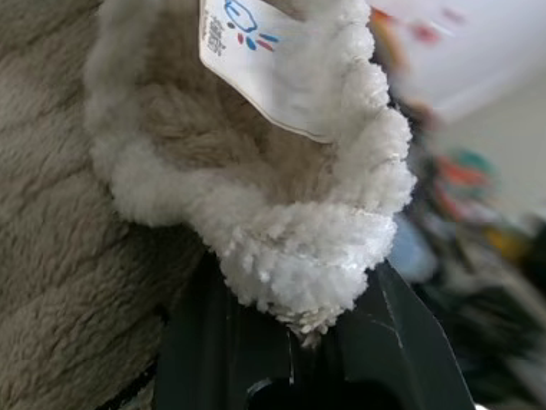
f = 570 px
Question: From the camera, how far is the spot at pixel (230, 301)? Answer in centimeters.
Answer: around 6.7 cm

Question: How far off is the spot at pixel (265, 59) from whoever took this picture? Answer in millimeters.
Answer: around 94 mm

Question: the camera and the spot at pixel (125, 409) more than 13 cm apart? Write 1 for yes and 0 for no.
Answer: 0

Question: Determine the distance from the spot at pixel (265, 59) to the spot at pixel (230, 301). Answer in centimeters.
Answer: around 4.5 cm

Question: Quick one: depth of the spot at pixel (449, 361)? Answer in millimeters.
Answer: around 67 mm

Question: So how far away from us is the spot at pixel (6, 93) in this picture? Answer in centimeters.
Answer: around 9.8 cm

